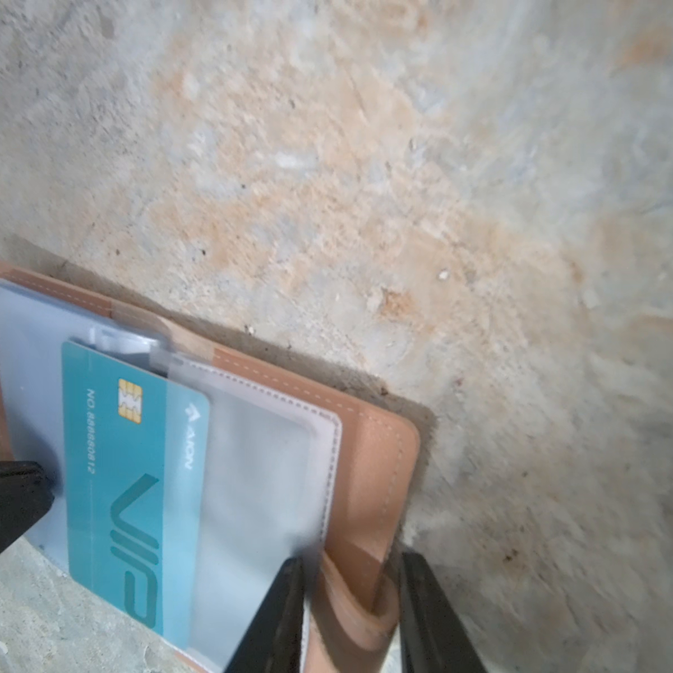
Q: In camera terms, does the TCP go up or down to point at the teal VIP credit card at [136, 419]?
A: up
Q: How far to the left or right of where the gripper is pointing is the teal VIP credit card, in mm?
A: 68 left
Q: Fingertips to the tan card holder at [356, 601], what's the distance, in mm? Number only.
A: 9
Q: Project the fingertip-to-teal VIP credit card vector onto the approach axis: how long is it, in mm? Number only.
A: 33
